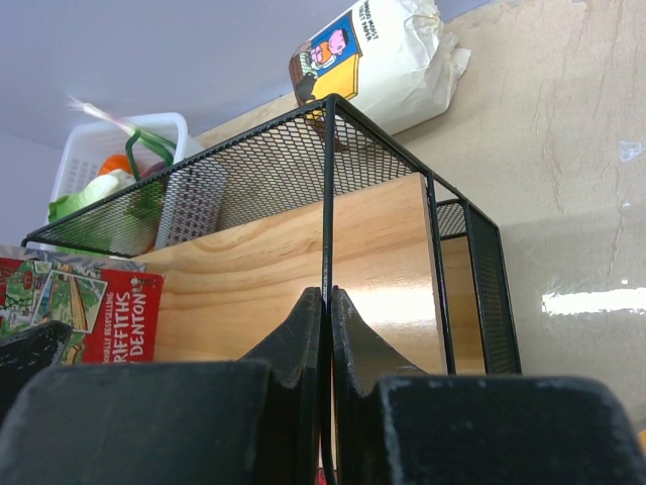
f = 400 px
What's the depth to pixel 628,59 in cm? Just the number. 31
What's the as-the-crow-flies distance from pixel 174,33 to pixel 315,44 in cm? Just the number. 18
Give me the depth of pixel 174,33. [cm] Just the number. 43
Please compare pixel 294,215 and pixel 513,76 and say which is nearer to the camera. pixel 294,215
